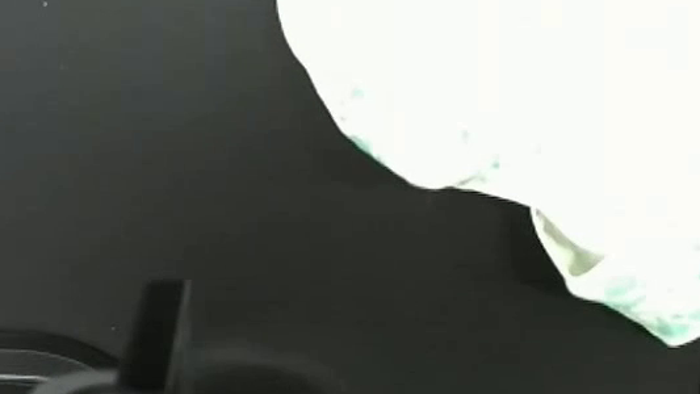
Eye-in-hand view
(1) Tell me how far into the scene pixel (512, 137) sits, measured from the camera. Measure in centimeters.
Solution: 35.7 cm
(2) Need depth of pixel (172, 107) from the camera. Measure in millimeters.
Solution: 382 mm
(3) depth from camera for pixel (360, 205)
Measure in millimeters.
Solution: 400 mm
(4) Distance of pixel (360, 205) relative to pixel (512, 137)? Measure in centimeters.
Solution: 7.4 cm
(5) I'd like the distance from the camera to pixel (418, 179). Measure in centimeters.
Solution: 34.0 cm
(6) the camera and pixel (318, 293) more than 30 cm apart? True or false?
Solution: True
